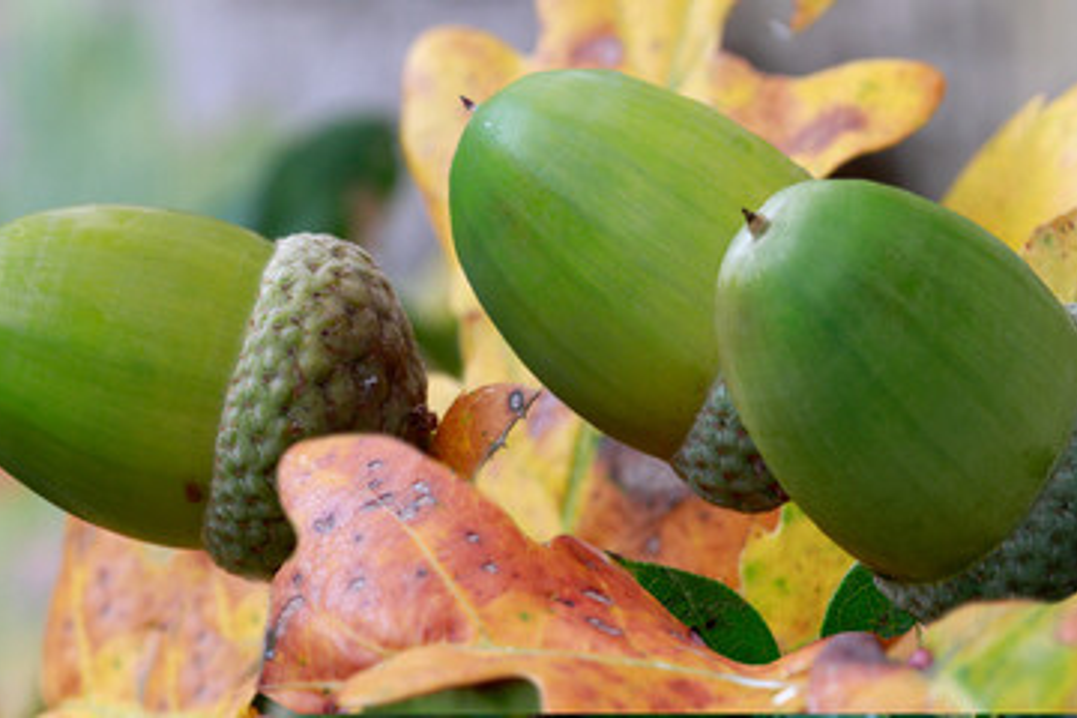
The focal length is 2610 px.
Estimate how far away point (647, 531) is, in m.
0.208
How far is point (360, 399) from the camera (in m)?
0.173
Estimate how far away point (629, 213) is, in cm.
16.3
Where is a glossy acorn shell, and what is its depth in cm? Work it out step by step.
Position in the image: (896, 372)
Edge pixels: (779, 192), (1006, 534)
Span in pixels = sqrt((1006 - 779)**2 + (534 - 192)**2) = 410 px
Actual span ~ 2.4 cm
Depth = focal length * actual span / span in pixels = 2610 * 2.4 / 410 = 15.3 cm
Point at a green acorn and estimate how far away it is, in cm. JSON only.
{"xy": [169, 369], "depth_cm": 17.0}
